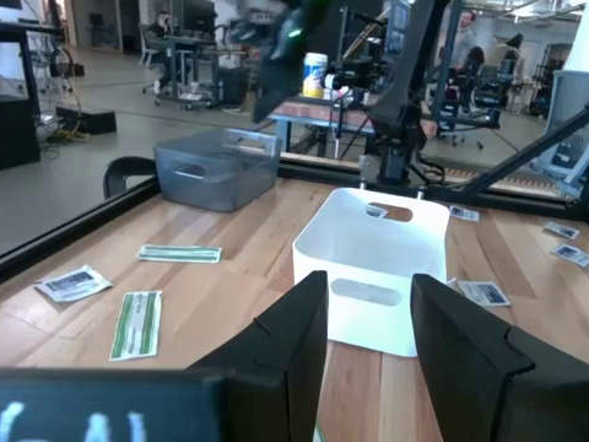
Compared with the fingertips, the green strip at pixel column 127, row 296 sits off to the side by 0.218m to the left.
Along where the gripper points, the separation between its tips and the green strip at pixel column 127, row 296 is 0.238m.
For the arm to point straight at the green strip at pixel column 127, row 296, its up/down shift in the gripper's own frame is 0.139m down.
